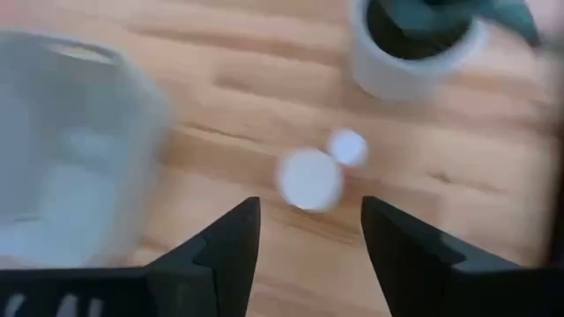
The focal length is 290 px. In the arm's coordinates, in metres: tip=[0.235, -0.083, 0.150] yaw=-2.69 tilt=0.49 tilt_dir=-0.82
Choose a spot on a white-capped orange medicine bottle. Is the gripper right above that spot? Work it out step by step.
White-capped orange medicine bottle: pixel (309, 179)
Where the gripper would land: (323, 199)
Offset right in the image ≈ -0.010 m
Offset up in the image ≈ 0.015 m
Image right, in the arm's axes = (cos(yaw), sin(yaw)) = (cos(-2.69), sin(-2.69)) = (-0.900, -0.436)
Image up, in the arm's axes = (-sin(yaw), cos(yaw)) = (0.436, -0.900)
Move = offset right × image right + offset up × image up = -0.010 × (-0.900, -0.436) + 0.015 × (0.436, -0.900) = (0.016, -0.009) m
Goal = tip + move = (0.235, -0.083) + (0.016, -0.009) = (0.251, -0.092) m
Distance to move = √(0.016² + (-0.009)²) = 0.018 m
Lined up (within 0.02 m)? 0.018 < 0.02, so yes
